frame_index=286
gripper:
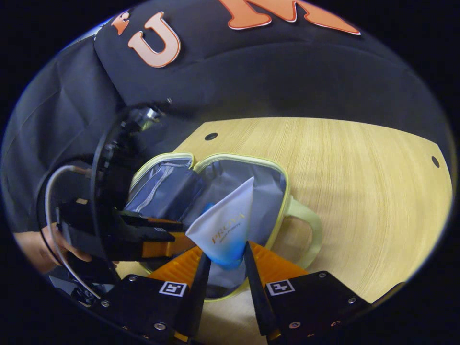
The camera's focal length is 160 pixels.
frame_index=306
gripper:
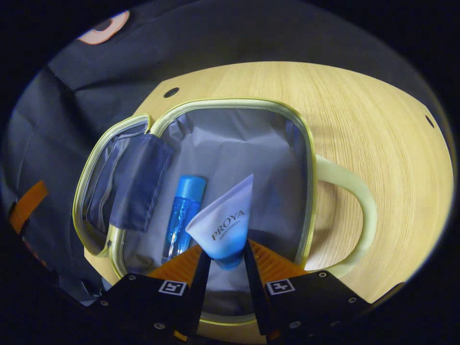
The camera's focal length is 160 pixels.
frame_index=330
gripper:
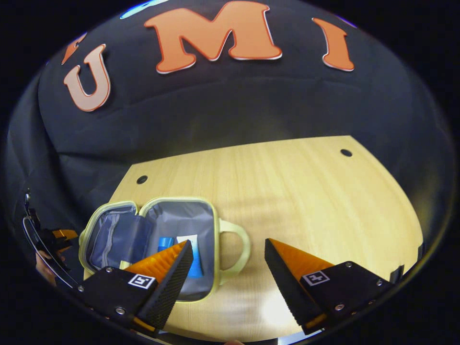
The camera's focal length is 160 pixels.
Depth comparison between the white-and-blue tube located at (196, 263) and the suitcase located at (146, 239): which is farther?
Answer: the suitcase
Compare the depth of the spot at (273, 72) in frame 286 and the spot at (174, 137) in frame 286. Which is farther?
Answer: the spot at (174, 137) in frame 286
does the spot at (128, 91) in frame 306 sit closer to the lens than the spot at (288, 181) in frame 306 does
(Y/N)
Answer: N
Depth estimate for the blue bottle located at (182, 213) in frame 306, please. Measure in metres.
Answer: 0.181 m
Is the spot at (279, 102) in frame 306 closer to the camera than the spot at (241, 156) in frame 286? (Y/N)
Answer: Y
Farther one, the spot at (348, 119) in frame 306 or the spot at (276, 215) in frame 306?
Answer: the spot at (348, 119) in frame 306
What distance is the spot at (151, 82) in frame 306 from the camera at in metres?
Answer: 0.430 m
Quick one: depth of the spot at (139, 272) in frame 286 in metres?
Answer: 0.226 m
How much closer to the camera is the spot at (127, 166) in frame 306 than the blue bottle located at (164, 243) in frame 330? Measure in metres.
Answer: 0.120 m
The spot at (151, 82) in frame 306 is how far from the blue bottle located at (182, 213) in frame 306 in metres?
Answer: 0.561 m
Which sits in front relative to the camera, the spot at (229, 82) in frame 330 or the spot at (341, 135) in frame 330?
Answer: the spot at (229, 82) in frame 330
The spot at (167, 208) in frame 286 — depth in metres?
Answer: 0.275 m
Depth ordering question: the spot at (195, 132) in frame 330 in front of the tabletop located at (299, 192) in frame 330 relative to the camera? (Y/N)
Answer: N
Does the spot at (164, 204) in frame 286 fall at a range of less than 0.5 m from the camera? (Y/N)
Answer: Y
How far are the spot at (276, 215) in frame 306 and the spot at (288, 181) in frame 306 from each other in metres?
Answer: 0.049 m
